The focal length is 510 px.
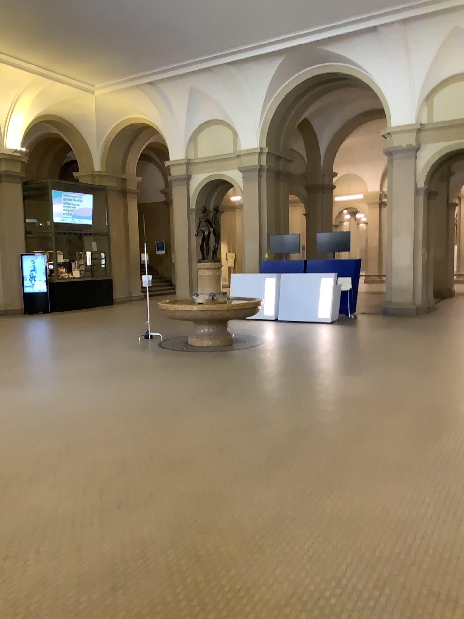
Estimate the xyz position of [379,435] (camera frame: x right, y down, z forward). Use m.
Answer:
(1.27, 1.14, 4.41)

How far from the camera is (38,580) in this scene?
255 centimetres

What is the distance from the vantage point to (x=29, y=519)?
3.14 m

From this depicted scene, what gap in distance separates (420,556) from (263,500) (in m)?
1.02

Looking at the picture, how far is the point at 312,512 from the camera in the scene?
317 cm

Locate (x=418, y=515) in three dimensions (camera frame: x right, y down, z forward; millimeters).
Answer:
(1131, 1283, 3102)

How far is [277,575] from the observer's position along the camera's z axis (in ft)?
8.38

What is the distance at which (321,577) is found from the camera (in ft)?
8.30

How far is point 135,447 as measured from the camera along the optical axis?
169 inches

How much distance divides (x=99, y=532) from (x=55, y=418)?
86.9 inches

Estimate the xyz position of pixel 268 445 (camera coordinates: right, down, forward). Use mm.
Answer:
(310, 1183, 4270)

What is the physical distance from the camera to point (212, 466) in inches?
152

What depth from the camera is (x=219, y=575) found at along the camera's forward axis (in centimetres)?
256

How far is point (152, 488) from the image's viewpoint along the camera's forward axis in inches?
139
